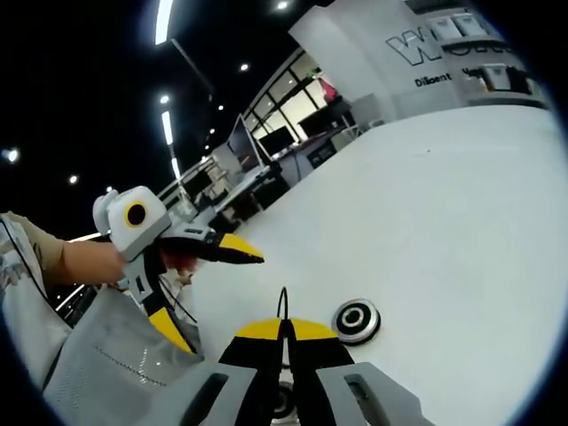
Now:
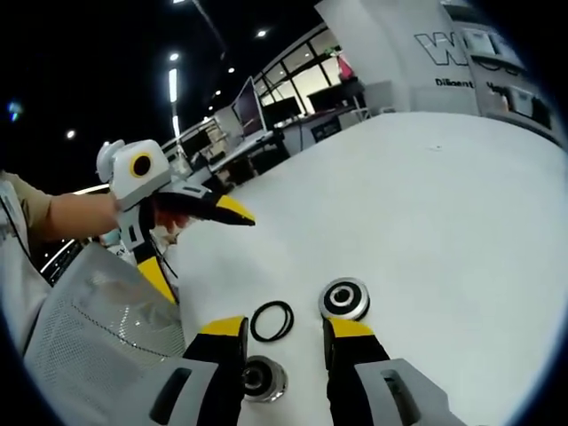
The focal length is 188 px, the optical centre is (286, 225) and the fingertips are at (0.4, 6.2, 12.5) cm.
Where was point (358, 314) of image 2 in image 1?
[369, 333]
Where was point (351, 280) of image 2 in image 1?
[360, 301]
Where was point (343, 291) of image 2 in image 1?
[353, 312]
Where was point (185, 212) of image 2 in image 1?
[192, 255]
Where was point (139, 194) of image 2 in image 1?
[141, 244]
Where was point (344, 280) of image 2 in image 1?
[354, 301]
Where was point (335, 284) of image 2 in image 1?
[345, 307]
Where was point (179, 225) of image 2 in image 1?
[188, 269]
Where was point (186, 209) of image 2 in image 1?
[192, 252]
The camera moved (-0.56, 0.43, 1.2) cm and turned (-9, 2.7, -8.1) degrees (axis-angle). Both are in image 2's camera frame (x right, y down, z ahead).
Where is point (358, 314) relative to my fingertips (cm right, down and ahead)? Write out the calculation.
Match in image 1: (369, 333)
Lens distortion: too large to triangulate
Depth ≈ 12.5 cm
Right of the camera ≈ 5.5 cm
Down from the camera ≈ 6.9 cm
From the fingertips = (right, down, depth) - fingertips = (5.5, 6.9, 12.5) - (0.4, 6.2, 12.5) = (5.1, 0.7, 0.0) cm
If I closed now, would that point be between the fingertips? no
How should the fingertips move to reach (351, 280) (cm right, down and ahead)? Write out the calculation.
Match in image 1: (360, 301)
Lens distortion: too large to triangulate
Depth ≈ 14.7 cm
Right of the camera ≈ 5.5 cm
Down from the camera ≈ 4.7 cm
From the fingertips = (right, down, depth) - fingertips = (5.5, 4.7, 14.7) - (0.4, 6.2, 12.5) = (5.1, -1.5, 2.2) cm
If I closed now, would that point be between the fingertips? no
